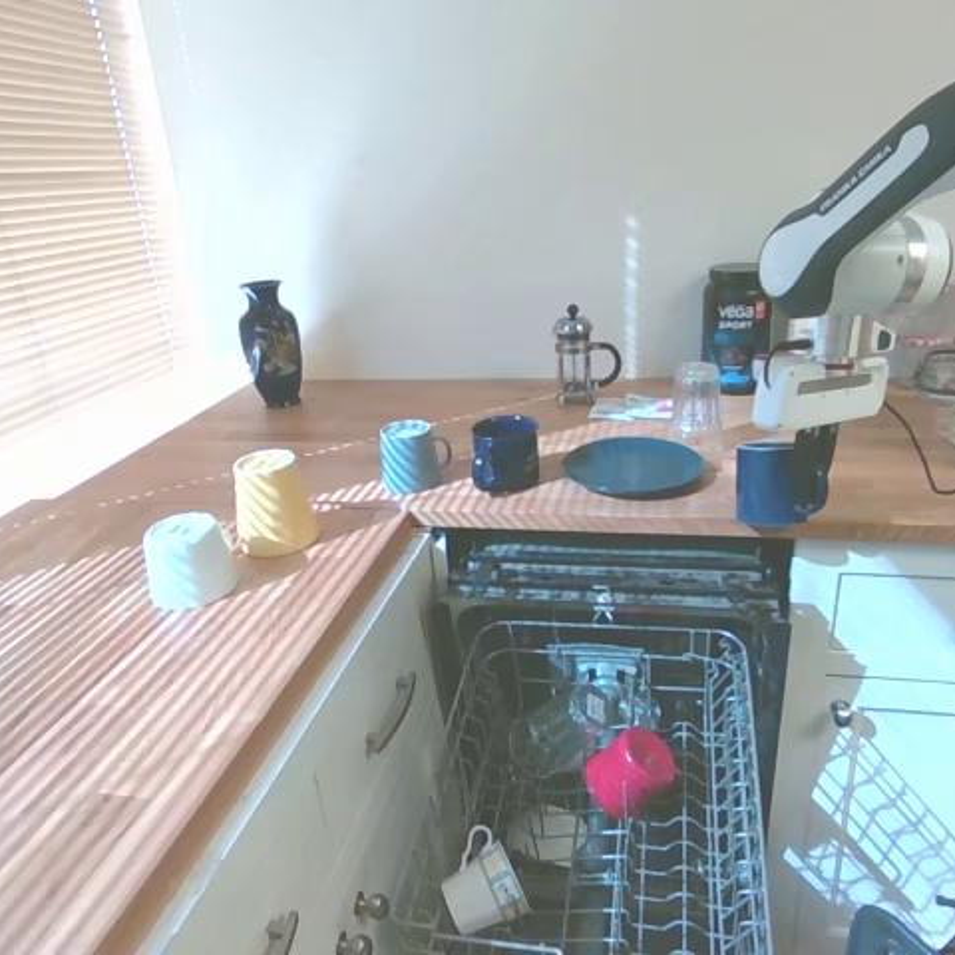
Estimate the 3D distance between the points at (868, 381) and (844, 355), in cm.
9.6
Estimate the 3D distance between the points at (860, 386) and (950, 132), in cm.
37.2
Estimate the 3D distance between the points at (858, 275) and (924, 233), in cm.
8.1
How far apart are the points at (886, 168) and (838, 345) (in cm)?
24.3
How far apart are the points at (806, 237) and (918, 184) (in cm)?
11.4
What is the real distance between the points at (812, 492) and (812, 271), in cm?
30.1
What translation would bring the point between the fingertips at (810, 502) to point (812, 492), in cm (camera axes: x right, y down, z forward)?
-0.5, -1.2, -1.8
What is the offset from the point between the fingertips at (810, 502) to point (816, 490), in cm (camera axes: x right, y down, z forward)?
0.0, -1.4, -1.7
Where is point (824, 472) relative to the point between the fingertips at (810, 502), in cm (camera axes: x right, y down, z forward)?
0.9, -3.5, -1.7
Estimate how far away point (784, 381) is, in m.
0.832
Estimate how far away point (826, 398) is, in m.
0.877
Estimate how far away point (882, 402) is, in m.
0.936
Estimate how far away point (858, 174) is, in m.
0.657
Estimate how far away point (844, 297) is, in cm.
73.5
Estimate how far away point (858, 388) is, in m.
0.906
